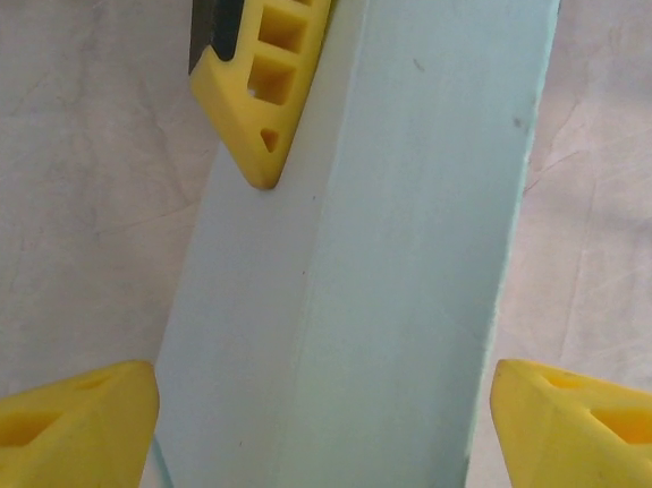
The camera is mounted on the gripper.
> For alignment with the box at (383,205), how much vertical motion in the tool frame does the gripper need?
up: 4.0 cm
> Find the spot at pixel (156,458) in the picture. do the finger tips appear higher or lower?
higher
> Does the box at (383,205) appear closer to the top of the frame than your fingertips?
yes
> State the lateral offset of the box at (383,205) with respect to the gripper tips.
right: 1.0 cm
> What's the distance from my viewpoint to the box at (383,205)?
7.8 cm
